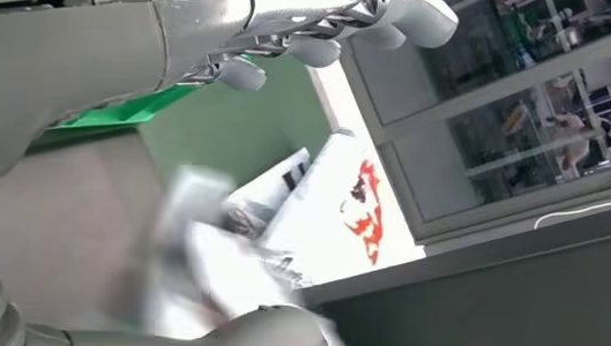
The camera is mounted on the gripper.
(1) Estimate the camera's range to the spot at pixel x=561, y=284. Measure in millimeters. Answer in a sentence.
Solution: The distance from the camera to the spot at pixel x=561, y=284 is 218 millimeters.
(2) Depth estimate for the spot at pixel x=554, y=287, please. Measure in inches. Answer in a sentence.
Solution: The spot at pixel x=554, y=287 has a depth from the camera of 8.7 inches.
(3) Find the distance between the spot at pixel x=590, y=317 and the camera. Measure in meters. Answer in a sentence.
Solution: Seen from the camera, the spot at pixel x=590, y=317 lies at a depth of 0.215 meters.
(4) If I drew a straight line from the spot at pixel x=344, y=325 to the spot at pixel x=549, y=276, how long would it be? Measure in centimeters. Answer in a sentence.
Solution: The 3D distance between the spot at pixel x=344, y=325 and the spot at pixel x=549, y=276 comes to 11.2 centimeters.
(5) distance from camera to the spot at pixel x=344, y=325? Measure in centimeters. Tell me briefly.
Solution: The depth of the spot at pixel x=344, y=325 is 27.7 centimeters.
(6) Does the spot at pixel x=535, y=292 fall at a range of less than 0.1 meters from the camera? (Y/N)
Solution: N.
